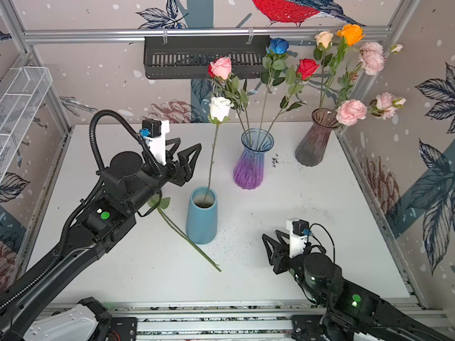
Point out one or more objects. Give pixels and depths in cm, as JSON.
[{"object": "orange artificial rose", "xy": [350, 34], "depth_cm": 88.7}, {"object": "blue purple glass vase", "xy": [249, 168], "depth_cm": 109.8}, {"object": "cream peach artificial rose", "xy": [324, 39], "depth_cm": 90.2}, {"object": "blue artificial rose", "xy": [274, 62], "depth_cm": 85.3}, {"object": "pink grey glass vase", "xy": [310, 150], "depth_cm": 107.2}, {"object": "black hanging wire basket", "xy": [174, 56], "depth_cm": 110.4}]
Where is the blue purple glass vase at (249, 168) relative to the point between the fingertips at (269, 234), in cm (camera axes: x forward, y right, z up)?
29.2, 0.5, 16.3
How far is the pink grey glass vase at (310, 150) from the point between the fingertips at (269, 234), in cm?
41.9
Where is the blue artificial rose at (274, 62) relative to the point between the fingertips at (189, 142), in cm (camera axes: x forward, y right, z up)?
18.5, 24.9, 24.0
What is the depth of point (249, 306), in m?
0.81
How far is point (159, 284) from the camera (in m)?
0.83
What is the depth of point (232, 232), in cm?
93.3
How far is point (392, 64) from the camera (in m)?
1.00
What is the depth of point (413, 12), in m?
0.89
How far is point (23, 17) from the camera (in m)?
0.94
